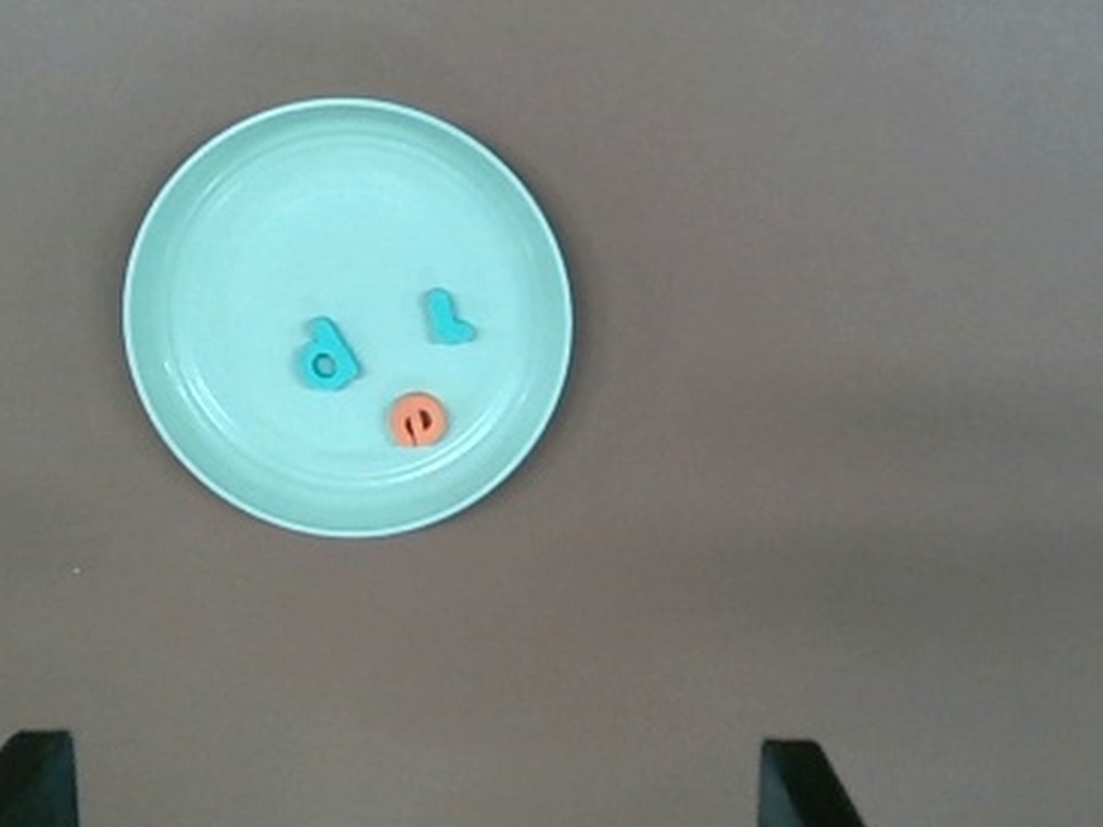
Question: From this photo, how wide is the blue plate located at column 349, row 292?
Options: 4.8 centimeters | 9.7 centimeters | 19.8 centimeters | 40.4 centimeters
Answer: 19.8 centimeters

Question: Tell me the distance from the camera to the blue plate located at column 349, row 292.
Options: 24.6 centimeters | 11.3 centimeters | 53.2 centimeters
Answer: 53.2 centimeters

